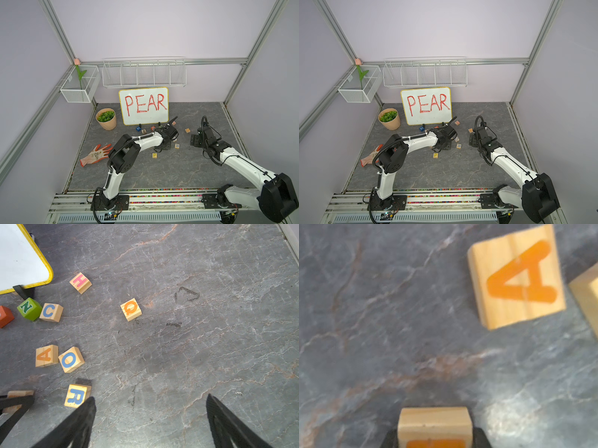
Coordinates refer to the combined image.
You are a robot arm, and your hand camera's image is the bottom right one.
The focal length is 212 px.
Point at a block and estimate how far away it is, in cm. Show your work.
Pixel: (517, 276)
Endpoints: (507, 234), (527, 319)
Size in pixels = sqrt((527 - 507)^2 + (319 - 234)^2) = 87 px
True size: about 3.0 cm
Distance from the camera = focal length * true size / size in pixels = 212 * 3.0 / 87 = 7.3 cm
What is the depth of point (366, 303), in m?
0.092
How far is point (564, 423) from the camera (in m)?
0.098
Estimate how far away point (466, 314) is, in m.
0.092
